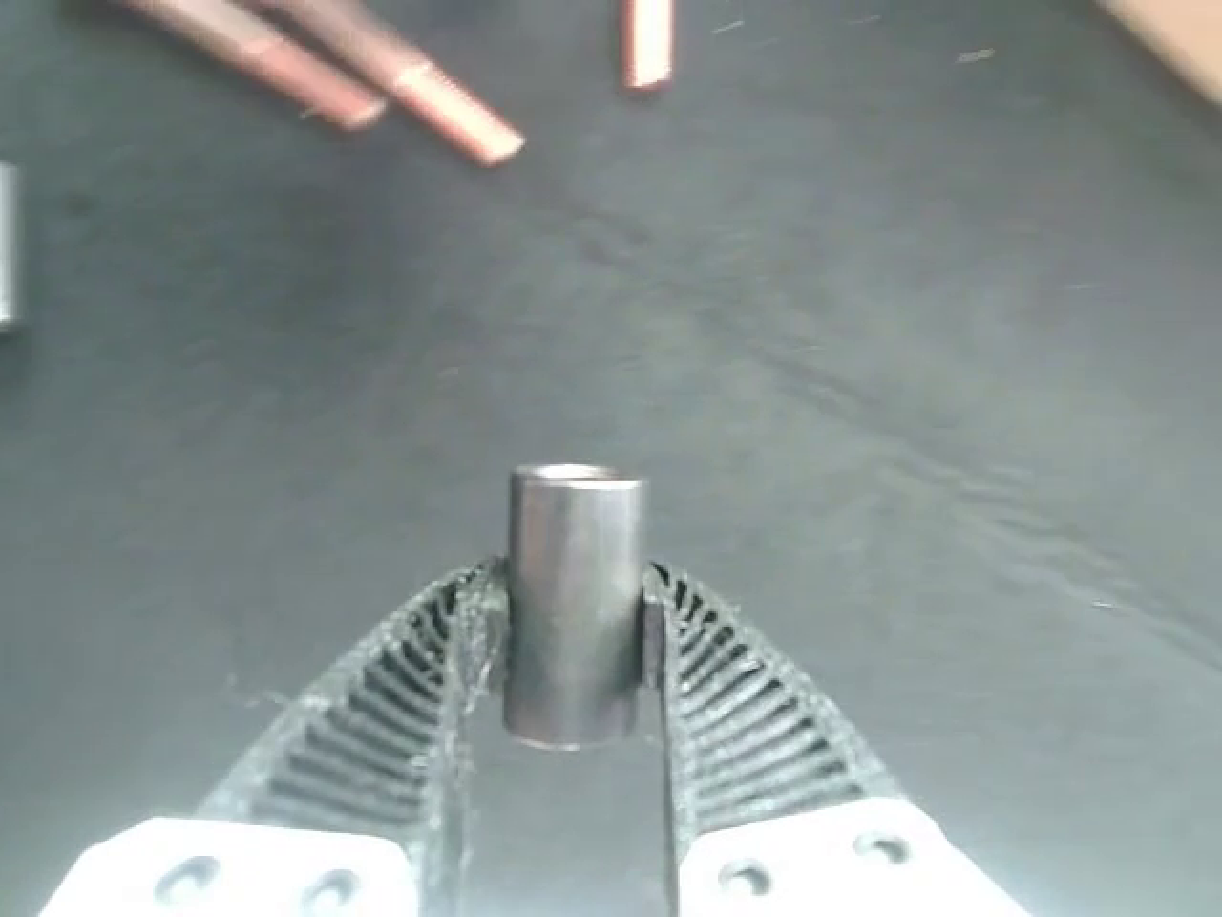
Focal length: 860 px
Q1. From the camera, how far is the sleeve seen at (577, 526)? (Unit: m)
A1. Roughly 0.118 metres from the viewpoint.

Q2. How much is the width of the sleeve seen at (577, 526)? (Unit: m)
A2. About 0.018 metres across.

